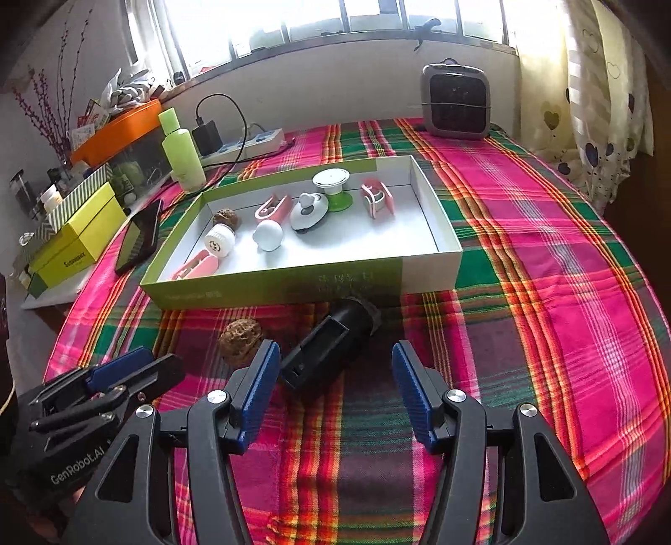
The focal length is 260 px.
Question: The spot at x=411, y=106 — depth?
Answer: 50 cm

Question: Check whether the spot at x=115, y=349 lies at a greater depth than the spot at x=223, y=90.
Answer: no

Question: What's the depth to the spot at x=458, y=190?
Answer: 24 cm

